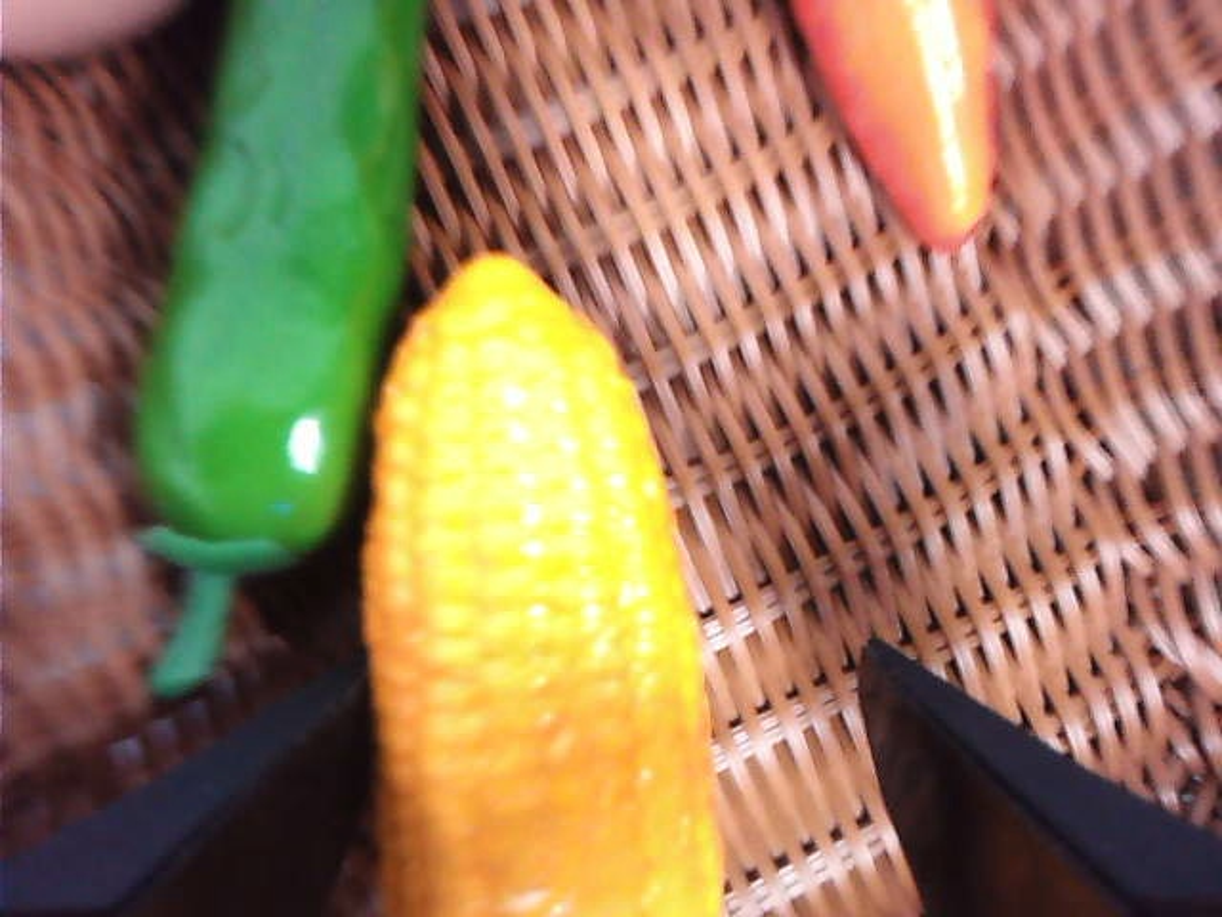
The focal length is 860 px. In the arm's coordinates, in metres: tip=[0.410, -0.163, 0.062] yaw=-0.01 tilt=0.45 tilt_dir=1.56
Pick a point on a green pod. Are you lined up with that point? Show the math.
Green pod: pixel (289, 325)
Going straight down, the gripper lands at: (632, 668)
Offset right in the picture ≈ -0.046 m
Offset up in the picture ≈ 0.047 m
Picture right, in the arm's axes = (cos(yaw), sin(yaw)) = (cos(-0.01), sin(-0.01)) = (1.000, -0.010)
Picture up, in the arm's axes = (-sin(yaw), cos(yaw)) = (0.010, 1.000)
Move = offset right * picture right + offset up * picture up = -0.046 * (1.000, -0.010) + 0.047 * (0.010, 1.000) = (-0.046, 0.047) m
New position = tip + move = (0.410, -0.163) + (-0.046, 0.047) = (0.364, -0.116) m
Distance to move = sqrt((-0.046)^2 + 0.047^2) = 0.066 m
Lined up (within 0.02 m)? 0.066 >= 0.02, so no
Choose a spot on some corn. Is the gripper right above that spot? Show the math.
Corn: pixel (535, 614)
Going straight down, the gripper lands at: (632, 668)
Offset right in the picture ≈ -0.011 m
Offset up in the picture ≈ 0.009 m
Picture right, in the arm's axes = (cos(yaw), sin(yaw)) = (cos(-0.01), sin(-0.01)) = (1.000, -0.010)
Picture up, in the arm's axes = (-sin(yaw), cos(yaw)) = (0.010, 1.000)
Move = offset right * picture right + offset up * picture up = -0.011 * (1.000, -0.010) + 0.009 * (0.010, 1.000) = (-0.011, 0.009) m
New position = tip + move = (0.410, -0.163) + (-0.011, 0.009) = (0.399, -0.154) m
Distance to move = sqrt((-0.011)^2 + 0.009^2) = 0.014 m
Lined up (within 0.02 m)? 0.014 < 0.02, so yes
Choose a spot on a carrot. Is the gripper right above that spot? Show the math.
Carrot: pixel (913, 106)
Going straight down, the gripper lands at: (632, 668)
Offset right in the picture ≈ 0.045 m
Offset up in the picture ≈ 0.086 m
Picture right, in the arm's axes = (cos(yaw), sin(yaw)) = (cos(-0.01), sin(-0.01)) = (1.000, -0.010)
Picture up, in the arm's axes = (-sin(yaw), cos(yaw)) = (0.010, 1.000)
Move = offset right * picture right + offset up * picture up = 0.045 * (1.000, -0.010) + 0.086 * (0.010, 1.000) = (0.046, 0.086) m
New position = tip + move = (0.410, -0.163) + (0.046, 0.086) = (0.456, -0.077) m
Distance to move = sqrt(0.046^2 + 0.086^2) = 0.098 m
Lined up (within 0.02 m)? 0.098 >= 0.02, so no
